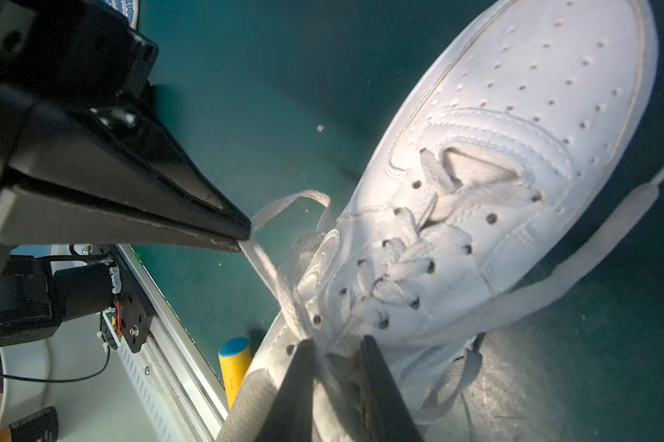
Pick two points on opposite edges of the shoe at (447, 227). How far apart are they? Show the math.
Physical span ~ 21.0 cm
Opposite edges: (225, 426), (657, 40)
Span in pixels = sqrt((657 - 225)**2 + (426 - 40)**2) = 579 px
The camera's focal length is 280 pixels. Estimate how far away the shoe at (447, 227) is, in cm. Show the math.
Depth = focal length * physical span / span in pixels = 280 * 21.0 / 579 = 10.2 cm
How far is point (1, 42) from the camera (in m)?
0.08
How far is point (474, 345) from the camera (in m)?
0.16
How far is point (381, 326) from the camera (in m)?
0.10
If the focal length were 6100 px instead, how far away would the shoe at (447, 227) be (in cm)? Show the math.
Depth = focal length * physical span / span in pixels = 6100 * 21.0 / 579 = 221.2 cm
